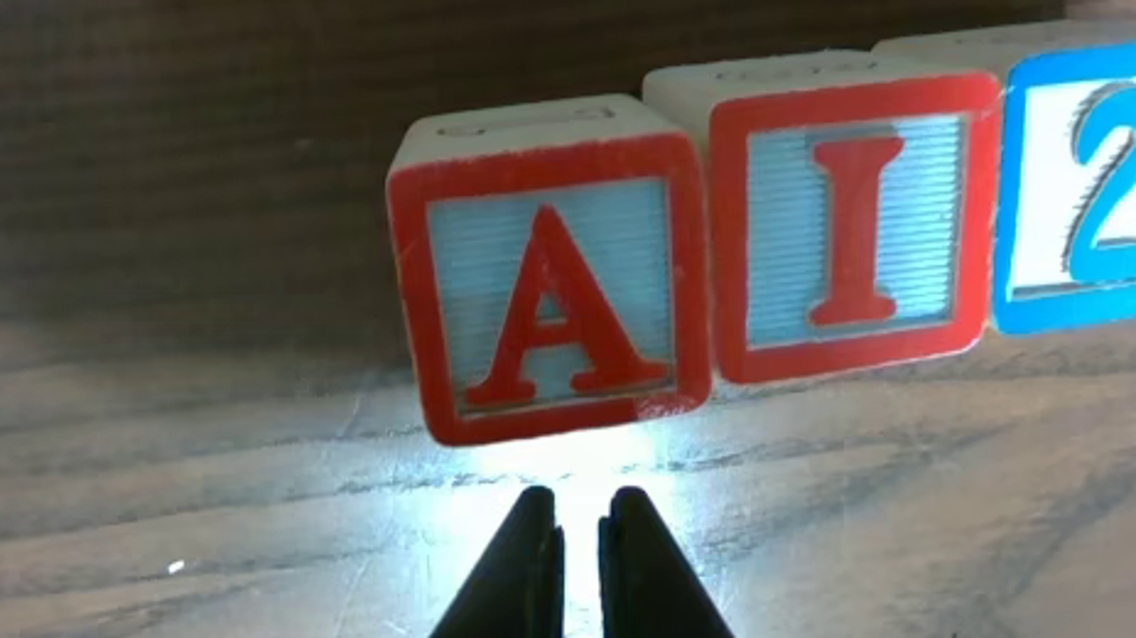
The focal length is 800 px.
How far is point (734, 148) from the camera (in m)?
0.07
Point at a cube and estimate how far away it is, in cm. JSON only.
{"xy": [1134, 101], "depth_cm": 7.9}
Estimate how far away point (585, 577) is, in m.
0.12
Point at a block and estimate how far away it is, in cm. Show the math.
Location: (545, 190)
Edge pixels: (401, 287), (702, 247)
Span in the image = √((702 - 401)² + (287 - 247)²) = 304 px
Actual span ≈ 2.9 cm
Distance from the camera = focal length · actual span / span in the image = 800 · 2.9 / 304 = 7.6 cm
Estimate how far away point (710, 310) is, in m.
0.08
